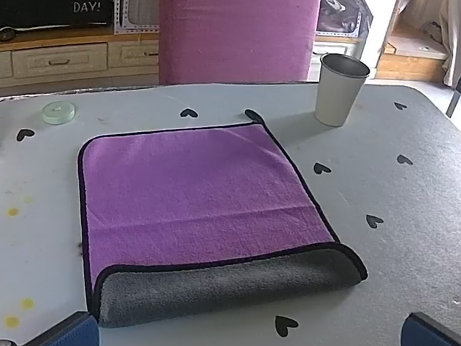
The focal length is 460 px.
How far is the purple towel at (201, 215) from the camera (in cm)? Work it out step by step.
Actual size ≈ 29.7 cm
Opposite edges: (81, 236), (313, 197)
Apparent size = √((313 − 81)² + (236 − 197)²) = 235 px
Distance from the camera = focal length × actual size / apparent size = 460 × 29.7 / 235 = 58.1 cm
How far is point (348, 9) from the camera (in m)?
2.39
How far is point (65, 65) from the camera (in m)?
2.07
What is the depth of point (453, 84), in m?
2.85
